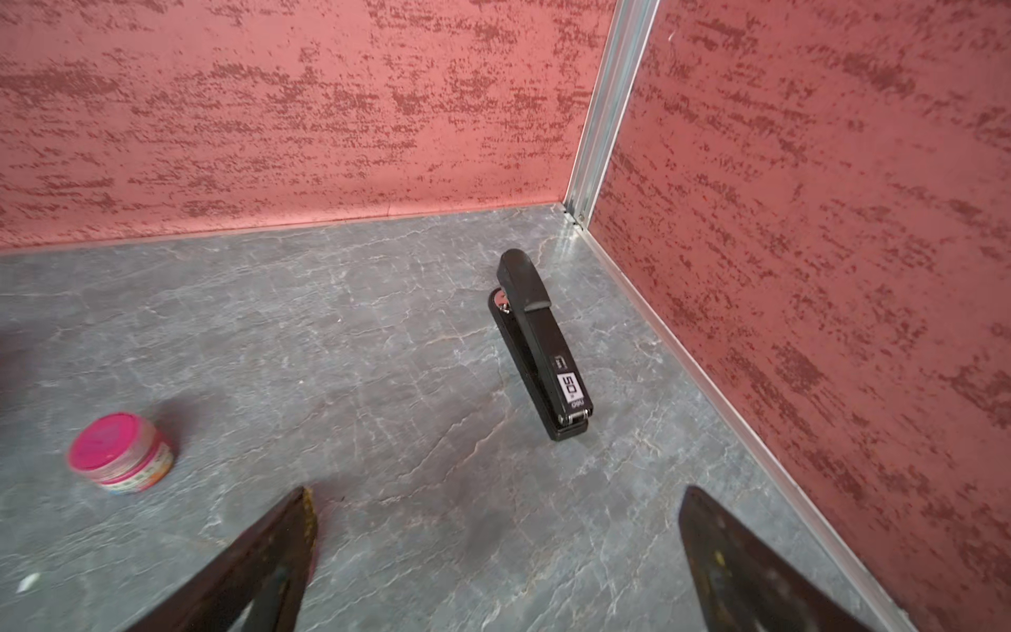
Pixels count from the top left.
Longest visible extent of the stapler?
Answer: 14.8 cm.
